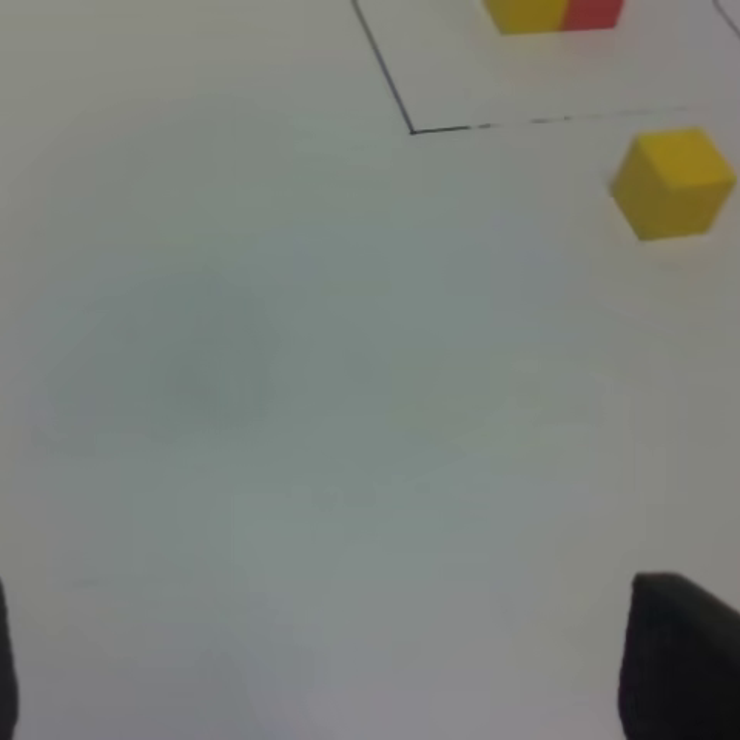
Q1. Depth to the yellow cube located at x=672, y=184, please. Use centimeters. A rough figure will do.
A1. About 47 cm.

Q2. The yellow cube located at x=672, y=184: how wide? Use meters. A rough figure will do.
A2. Best guess: 0.06 m.

